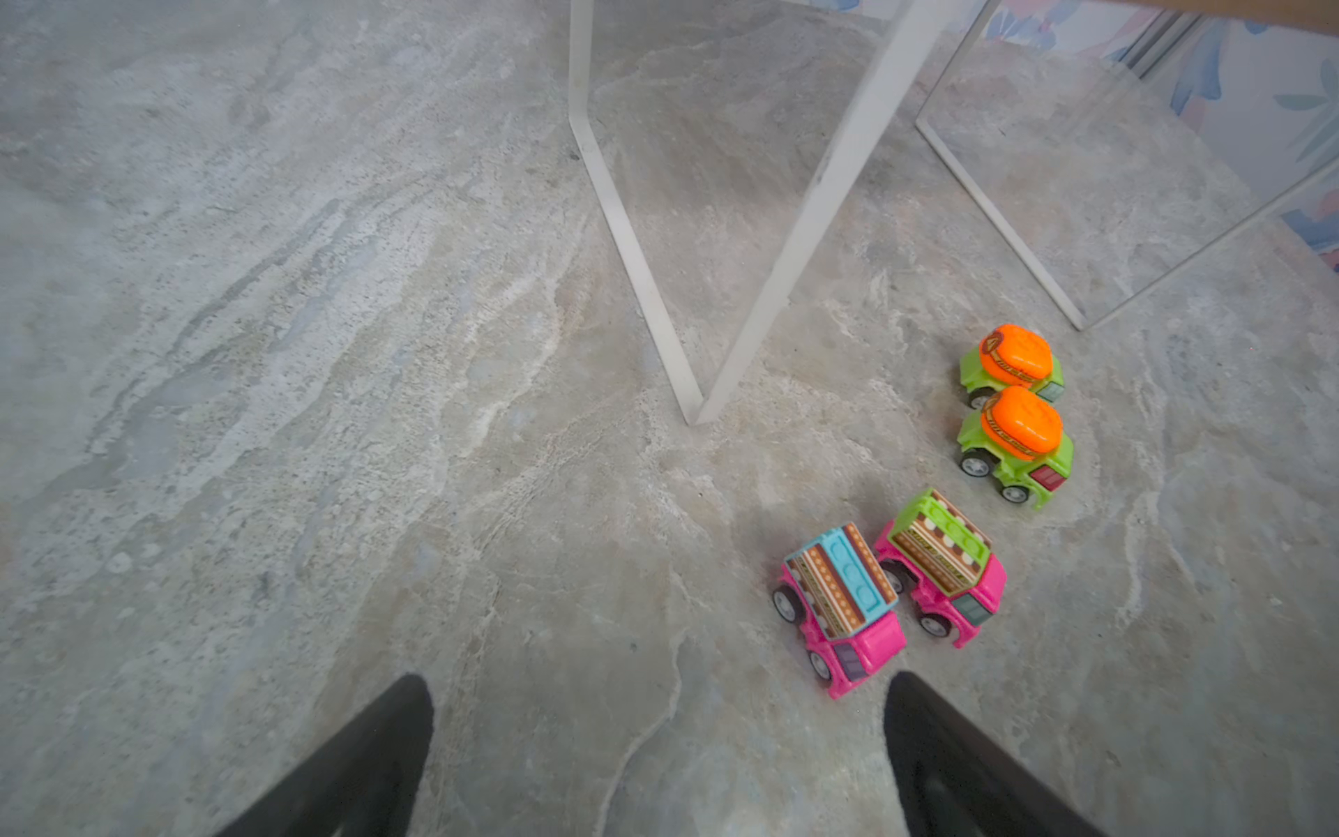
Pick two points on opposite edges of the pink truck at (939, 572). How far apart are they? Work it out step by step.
True span ≈ 3.5 cm
Edges: (912, 598), (982, 533)
Span in pixels = √((982 − 912)² + (598 − 533)²) = 96 px
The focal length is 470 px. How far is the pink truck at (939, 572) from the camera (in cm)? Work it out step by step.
Depth = focal length × true span ÷ span in pixels = 470 × 3.5 ÷ 96 = 17.1 cm
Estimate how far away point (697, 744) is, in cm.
15.8
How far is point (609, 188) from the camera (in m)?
0.266
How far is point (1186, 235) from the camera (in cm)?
40.1
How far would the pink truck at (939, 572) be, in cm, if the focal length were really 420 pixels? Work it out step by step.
Depth = focal length × true span ÷ span in pixels = 420 × 3.5 ÷ 96 = 15.3 cm
